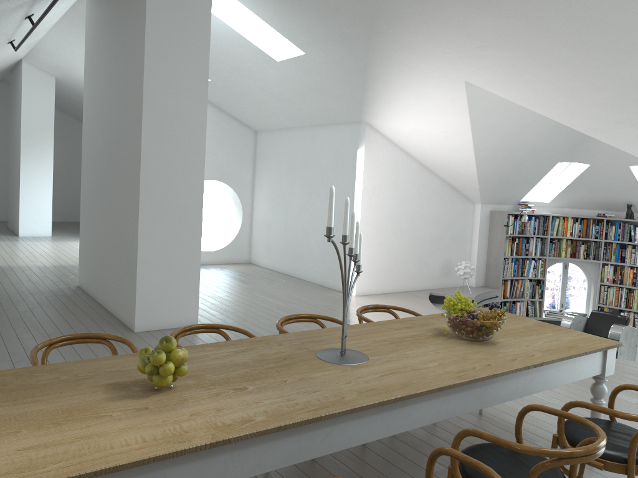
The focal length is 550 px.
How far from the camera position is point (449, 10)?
4.93m

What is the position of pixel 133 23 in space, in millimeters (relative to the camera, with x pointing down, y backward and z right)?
(-2126, -5890, -1977)

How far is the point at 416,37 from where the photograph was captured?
553cm

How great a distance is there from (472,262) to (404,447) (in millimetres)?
6645

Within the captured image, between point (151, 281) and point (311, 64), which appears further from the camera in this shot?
point (311, 64)

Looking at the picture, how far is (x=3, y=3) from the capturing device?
554 centimetres

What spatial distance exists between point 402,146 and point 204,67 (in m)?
3.65

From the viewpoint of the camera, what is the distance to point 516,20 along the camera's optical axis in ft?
15.4

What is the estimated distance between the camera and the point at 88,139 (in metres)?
7.49

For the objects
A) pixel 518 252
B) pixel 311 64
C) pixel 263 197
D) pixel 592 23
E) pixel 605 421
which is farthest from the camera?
pixel 263 197

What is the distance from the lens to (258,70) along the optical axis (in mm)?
7940

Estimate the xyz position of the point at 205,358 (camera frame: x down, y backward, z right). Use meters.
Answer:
(0.65, -2.66, -0.55)

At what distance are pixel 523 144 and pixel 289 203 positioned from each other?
4063 mm

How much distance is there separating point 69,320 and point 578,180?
26.5 feet

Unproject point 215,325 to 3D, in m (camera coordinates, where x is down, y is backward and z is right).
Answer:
(0.66, -3.55, -0.67)

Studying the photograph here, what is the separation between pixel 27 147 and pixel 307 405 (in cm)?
1302

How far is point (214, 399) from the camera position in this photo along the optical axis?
7.13 ft

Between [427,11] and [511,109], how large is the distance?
7.64ft

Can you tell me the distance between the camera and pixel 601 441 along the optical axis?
2.15 meters

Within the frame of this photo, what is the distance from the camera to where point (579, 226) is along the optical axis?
9.86 metres

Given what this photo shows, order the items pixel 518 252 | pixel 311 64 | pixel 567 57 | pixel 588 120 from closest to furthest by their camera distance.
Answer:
pixel 567 57 → pixel 588 120 → pixel 311 64 → pixel 518 252

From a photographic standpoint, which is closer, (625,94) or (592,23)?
(592,23)

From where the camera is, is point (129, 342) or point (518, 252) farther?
point (518, 252)
